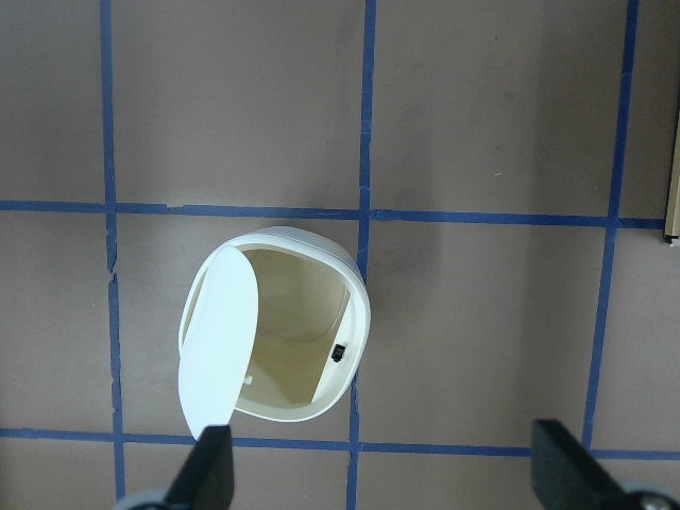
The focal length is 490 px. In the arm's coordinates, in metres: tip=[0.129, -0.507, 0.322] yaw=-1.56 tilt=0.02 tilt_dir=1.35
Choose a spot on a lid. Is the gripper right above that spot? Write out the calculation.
Lid: pixel (216, 351)
Going straight down, the gripper lands at: (366, 315)
Offset right in the image ≈ -0.091 m
Offset up in the image ≈ -0.011 m
Image right, in the arm's axes = (cos(yaw), sin(yaw)) = (cos(-1.56), sin(-1.56)) = (0.011, -1.000)
Image up, in the arm's axes = (-sin(yaw), cos(yaw)) = (1.000, 0.011)
Move = offset right × image right + offset up × image up = -0.091 × (0.011, -1.000) + (-0.011) × (1.000, 0.011) = (-0.012, 0.091) m
New position = tip + move = (0.129, -0.507) + (-0.012, 0.091) = (0.117, -0.416) m
Distance to move = √((-0.012)² + 0.091²) = 0.092 m
Lined up (within 0.02 m)? 0.092 ≥ 0.02, so no
